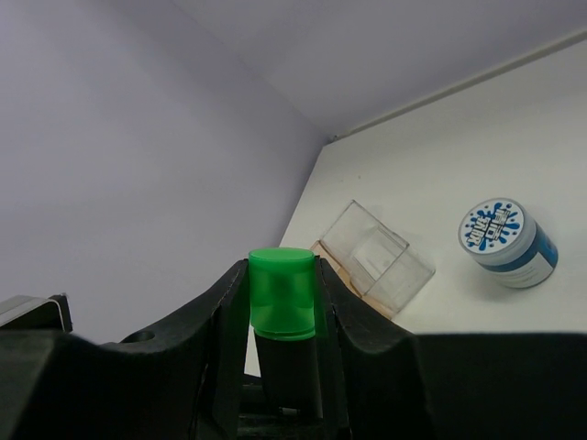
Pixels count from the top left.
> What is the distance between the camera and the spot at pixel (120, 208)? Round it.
63 centimetres
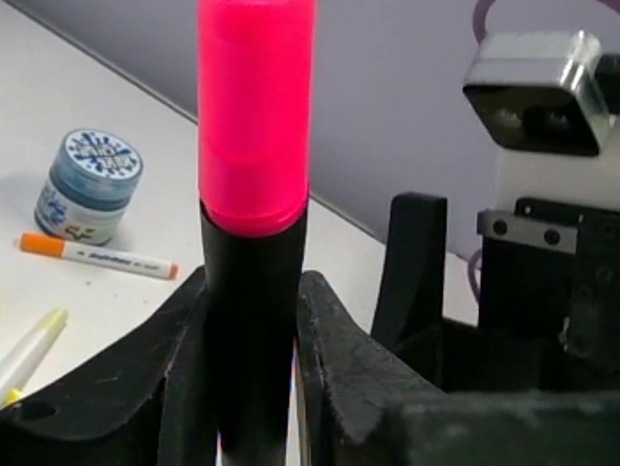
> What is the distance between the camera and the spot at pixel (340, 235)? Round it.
75 centimetres
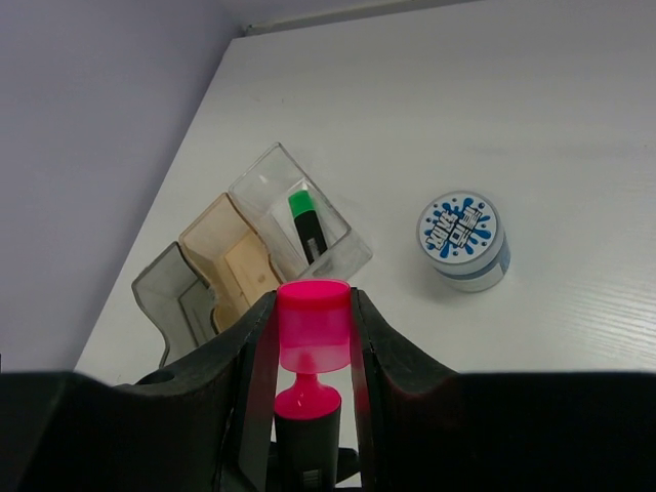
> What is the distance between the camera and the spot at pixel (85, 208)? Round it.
57 centimetres
